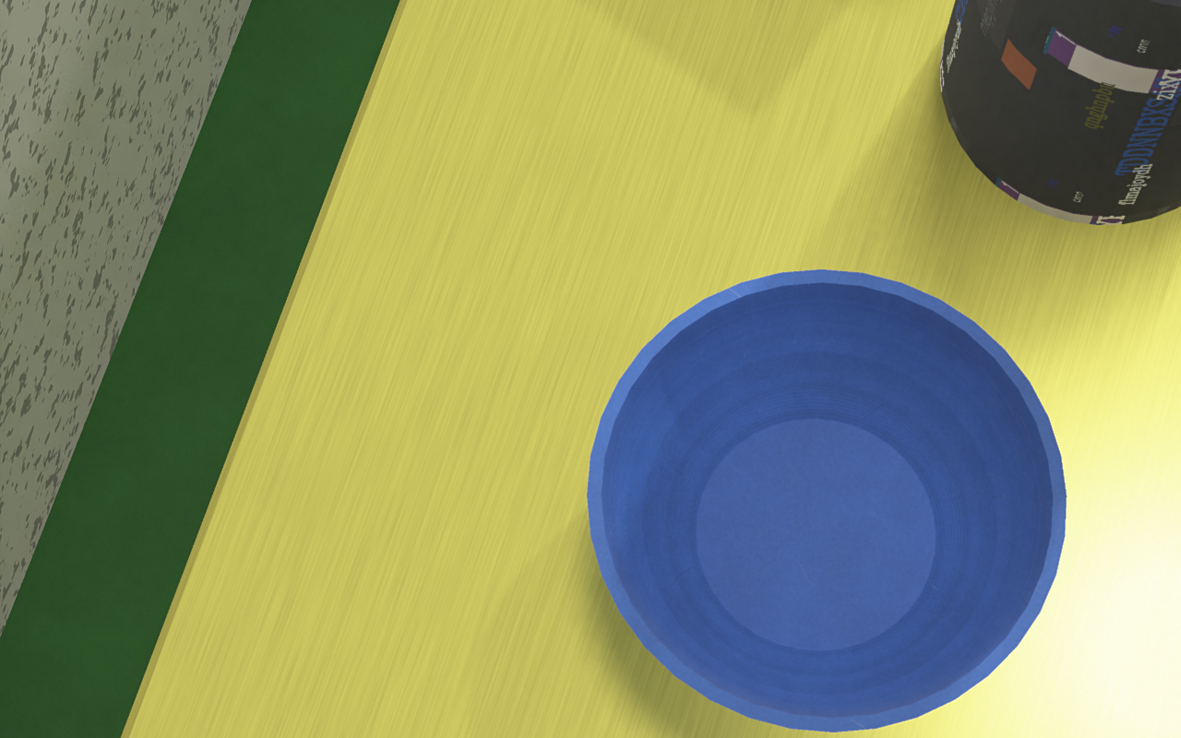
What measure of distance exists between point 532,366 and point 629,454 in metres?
0.041

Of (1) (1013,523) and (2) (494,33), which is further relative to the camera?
(2) (494,33)

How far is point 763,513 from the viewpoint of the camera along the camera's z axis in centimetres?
72.4

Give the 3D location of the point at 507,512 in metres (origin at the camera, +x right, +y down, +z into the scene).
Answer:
(-0.018, 0.031, 0.728)

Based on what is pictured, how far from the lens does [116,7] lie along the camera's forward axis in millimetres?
1316

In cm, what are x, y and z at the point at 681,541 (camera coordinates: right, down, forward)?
(2.0, 3.7, 72.0)

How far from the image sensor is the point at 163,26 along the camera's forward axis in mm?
1400

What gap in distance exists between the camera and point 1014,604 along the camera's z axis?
2.283 feet

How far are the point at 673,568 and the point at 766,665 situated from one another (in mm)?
29

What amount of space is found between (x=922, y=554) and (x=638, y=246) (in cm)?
9.5

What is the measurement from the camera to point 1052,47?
671 mm

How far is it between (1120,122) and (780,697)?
0.139 m

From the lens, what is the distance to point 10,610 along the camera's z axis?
4.780 feet

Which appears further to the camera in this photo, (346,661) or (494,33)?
(494,33)

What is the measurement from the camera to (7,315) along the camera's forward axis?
4.263 ft

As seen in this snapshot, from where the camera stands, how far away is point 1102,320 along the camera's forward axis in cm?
74.4

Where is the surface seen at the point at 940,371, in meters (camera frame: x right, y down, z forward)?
(0.075, 0.001, 0.718)

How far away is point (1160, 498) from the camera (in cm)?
73.1

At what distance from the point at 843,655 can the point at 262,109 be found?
0.863 m

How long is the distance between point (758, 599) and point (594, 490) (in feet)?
0.162
